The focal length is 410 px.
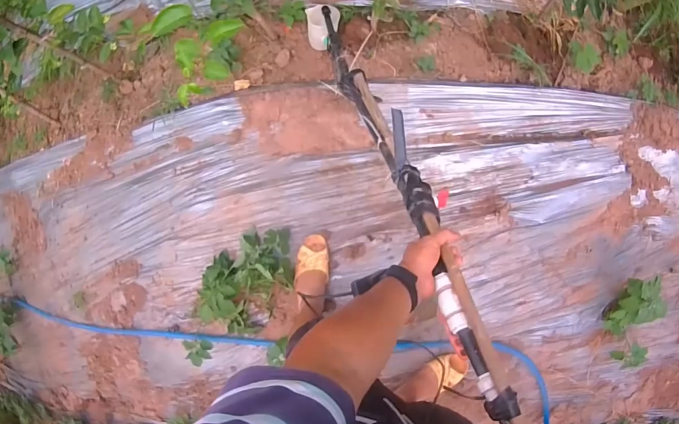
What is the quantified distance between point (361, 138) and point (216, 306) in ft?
2.213

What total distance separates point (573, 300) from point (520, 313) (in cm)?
19.8

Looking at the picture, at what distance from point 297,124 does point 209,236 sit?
17.66 inches

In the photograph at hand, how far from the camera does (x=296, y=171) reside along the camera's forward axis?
1247 millimetres

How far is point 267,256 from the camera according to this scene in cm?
118.2

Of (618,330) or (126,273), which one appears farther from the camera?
(126,273)

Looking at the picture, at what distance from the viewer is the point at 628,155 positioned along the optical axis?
113.5 cm

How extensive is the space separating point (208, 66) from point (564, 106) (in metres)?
1.072

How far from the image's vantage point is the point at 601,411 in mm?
1046

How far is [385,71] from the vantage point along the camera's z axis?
1226 mm

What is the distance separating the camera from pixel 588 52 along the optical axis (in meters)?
1.089

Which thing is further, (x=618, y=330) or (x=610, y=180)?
(x=610, y=180)

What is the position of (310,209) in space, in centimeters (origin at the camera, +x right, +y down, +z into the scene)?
(-8.9, -0.8, 126.0)

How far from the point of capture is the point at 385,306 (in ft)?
1.623

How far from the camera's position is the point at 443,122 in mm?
1213

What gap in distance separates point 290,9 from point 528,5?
0.810m

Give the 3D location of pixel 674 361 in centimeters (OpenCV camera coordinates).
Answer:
(117.6, 51.8, 101.2)

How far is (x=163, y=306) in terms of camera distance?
1.267 metres

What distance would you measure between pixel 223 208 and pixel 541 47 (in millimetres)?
1180

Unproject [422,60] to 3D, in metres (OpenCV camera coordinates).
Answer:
(0.243, -0.469, 1.179)
